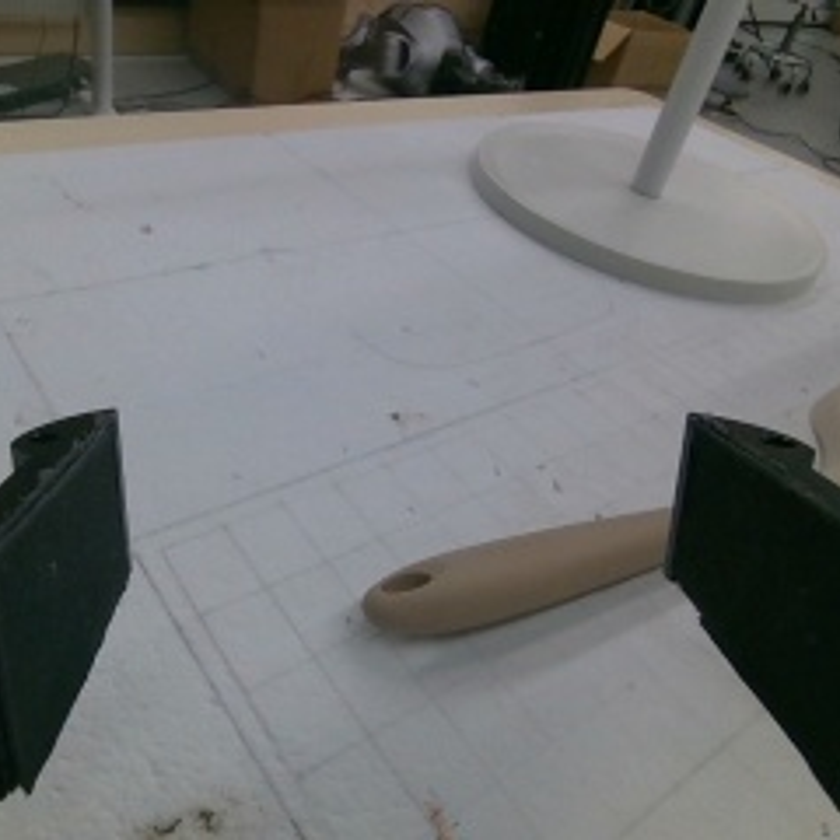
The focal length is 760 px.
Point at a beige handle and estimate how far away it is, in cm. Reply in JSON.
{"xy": [481, 586], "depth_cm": 19.8}
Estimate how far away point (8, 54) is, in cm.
227.4
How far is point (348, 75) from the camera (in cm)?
256.3
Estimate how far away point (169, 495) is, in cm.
22.6
